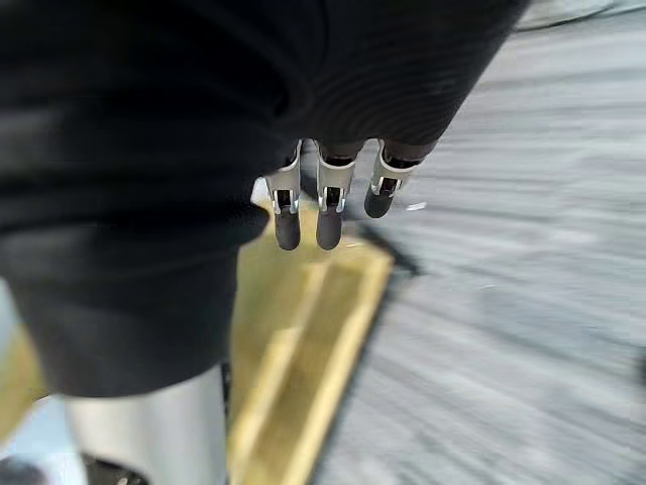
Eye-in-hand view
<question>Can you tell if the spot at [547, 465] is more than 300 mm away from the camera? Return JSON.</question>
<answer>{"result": true}</answer>
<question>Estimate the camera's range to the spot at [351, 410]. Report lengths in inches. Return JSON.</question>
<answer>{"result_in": 25.5}</answer>
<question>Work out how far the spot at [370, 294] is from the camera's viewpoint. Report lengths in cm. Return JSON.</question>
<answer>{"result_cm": 56.7}</answer>
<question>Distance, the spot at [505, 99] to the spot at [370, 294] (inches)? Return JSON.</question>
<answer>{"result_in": 19.2}</answer>
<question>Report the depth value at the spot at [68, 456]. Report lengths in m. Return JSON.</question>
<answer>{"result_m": 0.311}</answer>
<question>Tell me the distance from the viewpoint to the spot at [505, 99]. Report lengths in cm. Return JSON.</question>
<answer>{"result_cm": 61.9}</answer>
